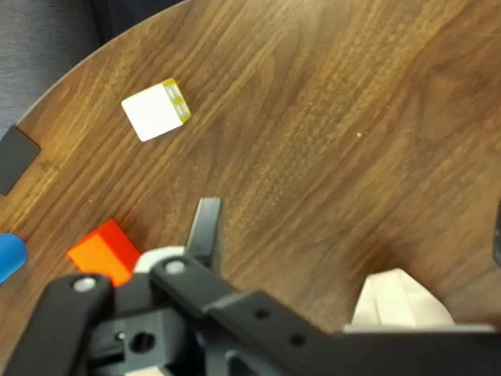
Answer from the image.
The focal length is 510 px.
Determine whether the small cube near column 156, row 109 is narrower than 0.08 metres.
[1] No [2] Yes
[2] Yes

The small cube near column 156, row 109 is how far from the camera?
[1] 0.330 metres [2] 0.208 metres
[1] 0.330 metres

